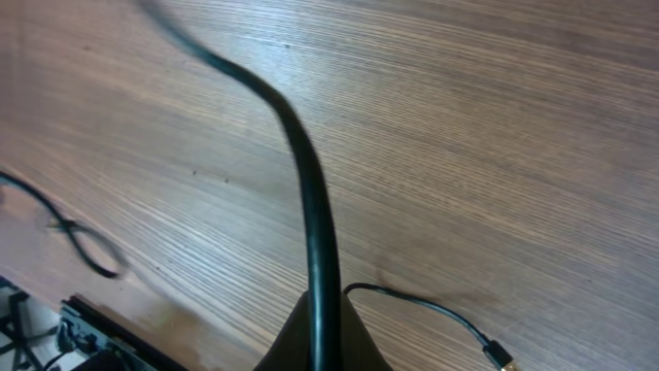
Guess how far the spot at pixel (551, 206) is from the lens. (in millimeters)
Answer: 277
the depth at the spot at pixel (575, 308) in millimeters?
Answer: 284
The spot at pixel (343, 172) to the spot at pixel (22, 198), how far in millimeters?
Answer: 568
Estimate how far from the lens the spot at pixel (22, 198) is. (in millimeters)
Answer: 552
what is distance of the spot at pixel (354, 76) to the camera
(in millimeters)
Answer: 319
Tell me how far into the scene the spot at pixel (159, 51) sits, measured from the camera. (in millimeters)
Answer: 397
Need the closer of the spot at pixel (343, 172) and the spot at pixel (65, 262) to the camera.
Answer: spot at pixel (343, 172)
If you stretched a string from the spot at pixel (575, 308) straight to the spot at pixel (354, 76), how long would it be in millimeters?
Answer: 283
